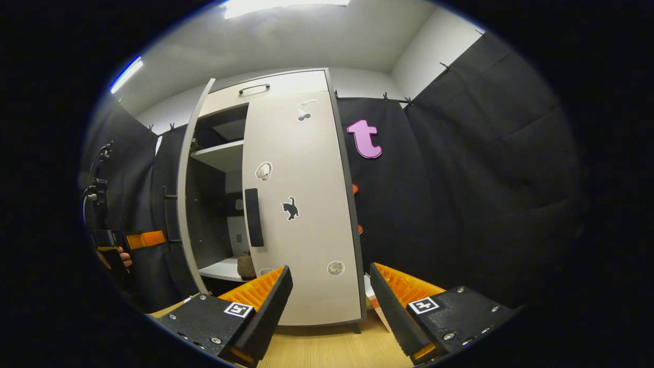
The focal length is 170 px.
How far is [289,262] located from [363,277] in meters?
0.185

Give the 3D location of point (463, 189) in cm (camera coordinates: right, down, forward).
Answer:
(69.8, 2.8, 65.1)

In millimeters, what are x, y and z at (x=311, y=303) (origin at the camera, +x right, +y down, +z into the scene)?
(-39, 343, 321)

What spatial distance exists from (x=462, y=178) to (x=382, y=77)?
1761 mm

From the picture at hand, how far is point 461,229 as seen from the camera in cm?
63.7

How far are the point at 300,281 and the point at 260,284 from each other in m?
0.291

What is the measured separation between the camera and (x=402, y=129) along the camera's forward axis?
3.134 feet

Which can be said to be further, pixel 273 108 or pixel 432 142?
pixel 432 142

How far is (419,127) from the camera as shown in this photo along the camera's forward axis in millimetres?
930

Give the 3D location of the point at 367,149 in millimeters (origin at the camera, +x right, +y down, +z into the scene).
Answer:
(233, -225, 943)

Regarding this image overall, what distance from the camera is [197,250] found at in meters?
0.390

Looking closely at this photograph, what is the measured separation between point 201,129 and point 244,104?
0.696 feet

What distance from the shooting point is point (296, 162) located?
39.5 centimetres

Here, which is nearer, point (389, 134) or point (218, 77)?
point (389, 134)

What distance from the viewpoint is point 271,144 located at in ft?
1.317

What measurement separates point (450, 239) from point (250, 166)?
1.006 meters

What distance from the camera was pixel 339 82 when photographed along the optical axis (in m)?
1.538

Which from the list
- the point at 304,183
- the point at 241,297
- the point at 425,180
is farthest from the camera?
the point at 425,180

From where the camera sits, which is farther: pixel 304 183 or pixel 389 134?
pixel 389 134

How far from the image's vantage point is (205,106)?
17.51 inches

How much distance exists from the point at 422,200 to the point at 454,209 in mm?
200

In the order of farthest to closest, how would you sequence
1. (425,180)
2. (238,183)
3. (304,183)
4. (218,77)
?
(218,77) > (425,180) > (238,183) > (304,183)

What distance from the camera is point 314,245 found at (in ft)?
1.164
